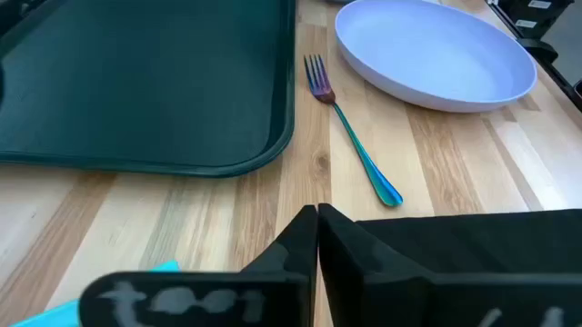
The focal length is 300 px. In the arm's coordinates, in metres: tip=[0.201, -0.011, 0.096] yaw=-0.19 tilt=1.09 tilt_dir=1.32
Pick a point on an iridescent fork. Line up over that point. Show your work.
Iridescent fork: pixel (350, 136)
Where the gripper would land: (289, 308)
Offset right in the image ≈ 0.057 m
Offset up in the image ≈ 0.157 m
Image right, in the arm's axes = (cos(yaw), sin(yaw)) = (cos(-0.19), sin(-0.19)) = (0.982, -0.189)
Image up, in the arm's axes = (-sin(yaw), cos(yaw)) = (0.189, 0.982)
Move = offset right × image right + offset up × image up = 0.057 × (0.982, -0.189) + 0.157 × (0.189, 0.982) = (0.086, 0.143) m
Goal = tip + move = (0.201, -0.011) + (0.086, 0.143) = (0.287, 0.132) m
Length of the move = √(0.086² + 0.143²) = 0.167 m
Already lined up (within 0.02 m)? 0.167 ≥ 0.02, so no
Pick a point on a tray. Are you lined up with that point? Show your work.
Tray: pixel (145, 82)
Where the gripper would land: (289, 308)
Offset right in the image ≈ -0.154 m
Offset up in the image ≈ 0.210 m
Image right, in the arm's axes = (cos(yaw), sin(yaw)) = (cos(-0.19), sin(-0.19)) = (0.982, -0.189)
Image up, in the arm's axes = (-sin(yaw), cos(yaw)) = (0.189, 0.982)
Move = offset right × image right + offset up × image up = -0.154 × (0.982, -0.189) + 0.210 × (0.189, 0.982) = (-0.112, 0.235) m
Goal = tip + move = (0.201, -0.011) + (-0.112, 0.235) = (0.089, 0.224) m
Length of the move = √((-0.112)² + 0.235²) = 0.260 m
Lined up (within 0.02 m)? 0.260 ≥ 0.02, so no
